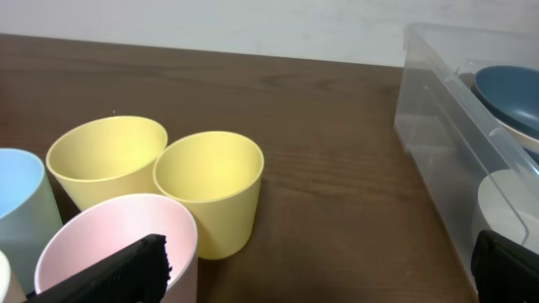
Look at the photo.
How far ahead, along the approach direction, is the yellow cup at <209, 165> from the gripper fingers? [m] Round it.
0.16
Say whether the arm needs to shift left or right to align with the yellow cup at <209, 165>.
left
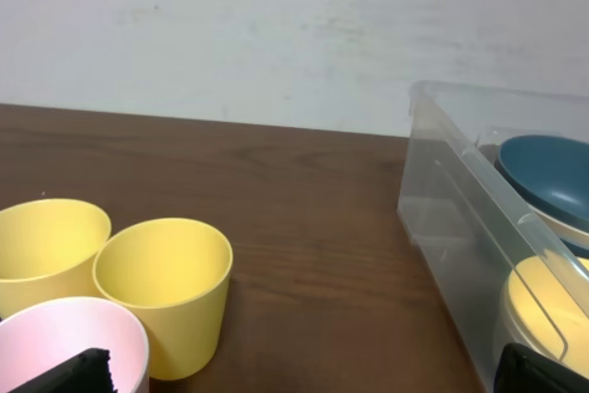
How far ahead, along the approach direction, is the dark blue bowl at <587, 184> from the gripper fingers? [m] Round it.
0.31
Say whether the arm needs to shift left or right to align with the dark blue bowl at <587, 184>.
right
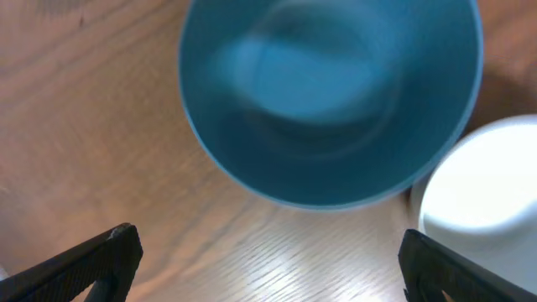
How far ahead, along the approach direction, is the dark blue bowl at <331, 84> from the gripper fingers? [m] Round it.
0.14
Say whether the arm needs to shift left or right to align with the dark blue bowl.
right
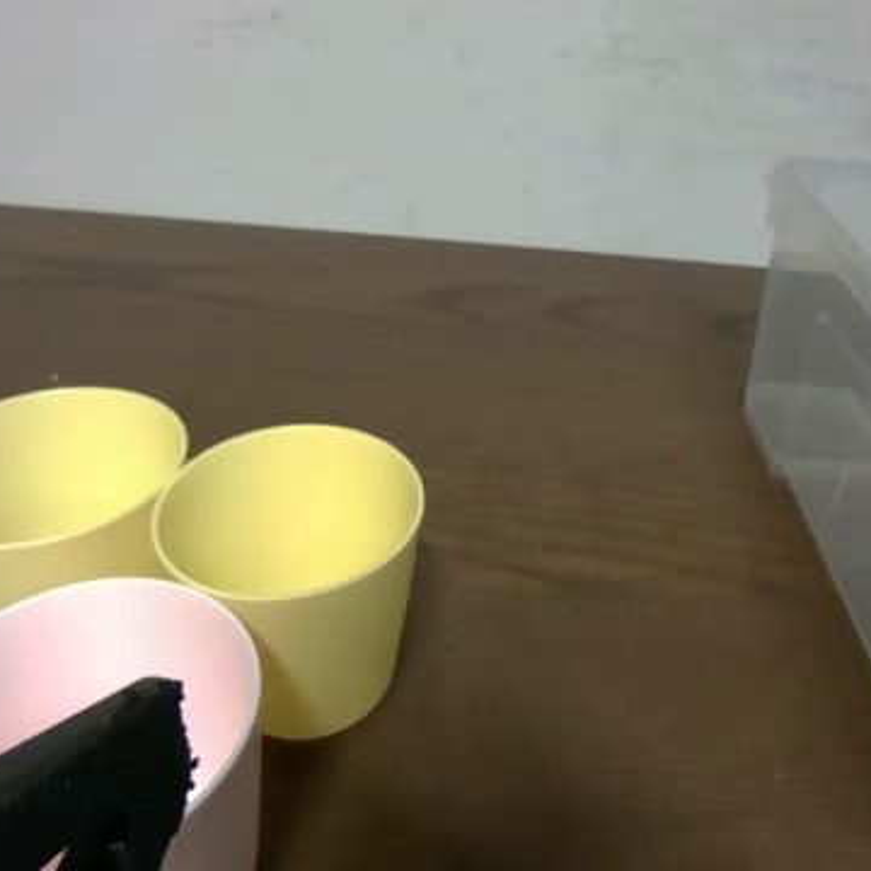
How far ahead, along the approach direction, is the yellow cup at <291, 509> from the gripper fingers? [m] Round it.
0.16
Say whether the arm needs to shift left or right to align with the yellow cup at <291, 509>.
left
